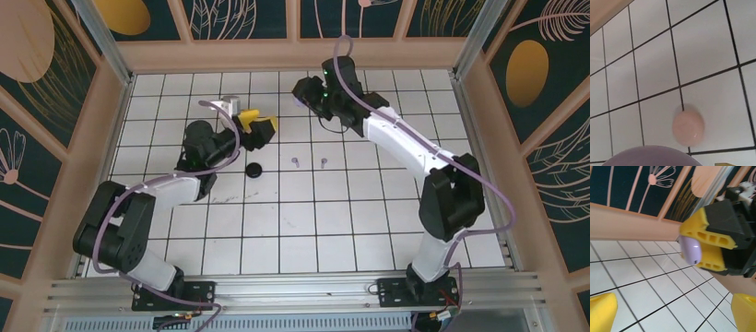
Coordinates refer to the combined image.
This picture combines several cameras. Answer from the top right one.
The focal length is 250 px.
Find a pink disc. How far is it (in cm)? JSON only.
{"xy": [688, 125], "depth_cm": 34.2}
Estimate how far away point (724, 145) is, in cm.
31.6
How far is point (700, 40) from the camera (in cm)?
35.9
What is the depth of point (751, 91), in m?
0.296
